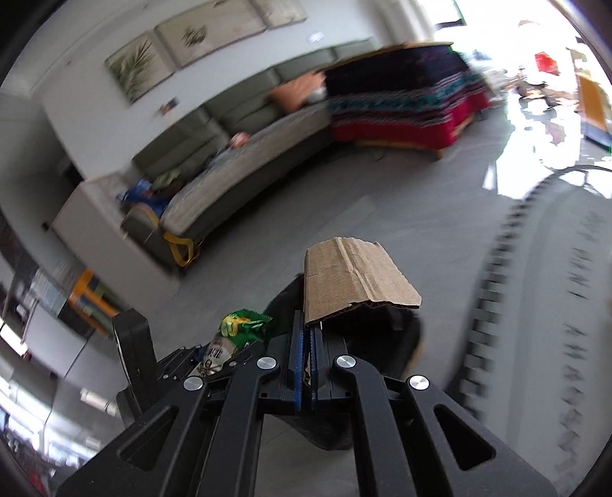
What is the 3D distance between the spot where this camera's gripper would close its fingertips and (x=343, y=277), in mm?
32

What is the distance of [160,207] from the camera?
136.2cm

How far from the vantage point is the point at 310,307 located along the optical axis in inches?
4.69

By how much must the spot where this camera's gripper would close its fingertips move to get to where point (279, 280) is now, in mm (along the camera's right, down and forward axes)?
(-131, 59, 922)

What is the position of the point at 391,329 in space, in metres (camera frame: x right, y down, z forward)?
(0.176, 0.148, 0.456)

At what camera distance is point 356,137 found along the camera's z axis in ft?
4.791

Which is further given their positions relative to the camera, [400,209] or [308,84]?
[308,84]

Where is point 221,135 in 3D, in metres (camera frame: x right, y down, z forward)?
(-0.738, -1.054, 1.707)

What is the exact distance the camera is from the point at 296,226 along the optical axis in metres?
1.292

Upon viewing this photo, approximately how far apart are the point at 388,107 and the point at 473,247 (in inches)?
36.64

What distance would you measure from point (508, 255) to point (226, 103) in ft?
7.322

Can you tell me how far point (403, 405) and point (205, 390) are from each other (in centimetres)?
6.8

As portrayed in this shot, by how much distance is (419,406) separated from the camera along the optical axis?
0.057 m

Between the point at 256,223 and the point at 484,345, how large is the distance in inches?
58.80

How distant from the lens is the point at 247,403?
2.38 inches

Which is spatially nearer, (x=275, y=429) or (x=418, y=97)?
(x=275, y=429)

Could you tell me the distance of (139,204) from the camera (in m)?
1.264

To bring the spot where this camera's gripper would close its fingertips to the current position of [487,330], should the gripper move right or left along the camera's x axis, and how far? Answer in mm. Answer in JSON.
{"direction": "right", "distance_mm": 174}

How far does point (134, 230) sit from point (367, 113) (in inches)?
64.77

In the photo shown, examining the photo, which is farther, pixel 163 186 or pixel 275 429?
pixel 163 186

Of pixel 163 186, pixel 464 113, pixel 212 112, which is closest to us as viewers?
pixel 464 113

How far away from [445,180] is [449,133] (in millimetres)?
292

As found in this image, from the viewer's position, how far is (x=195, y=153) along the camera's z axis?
1620 millimetres

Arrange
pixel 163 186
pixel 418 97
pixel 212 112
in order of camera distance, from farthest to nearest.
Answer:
pixel 212 112
pixel 163 186
pixel 418 97

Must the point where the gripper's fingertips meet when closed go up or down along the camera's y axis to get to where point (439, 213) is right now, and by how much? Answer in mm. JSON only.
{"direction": "up", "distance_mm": 228}

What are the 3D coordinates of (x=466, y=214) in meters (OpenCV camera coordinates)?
(0.653, -0.184, 0.797)

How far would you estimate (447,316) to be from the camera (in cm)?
59.4
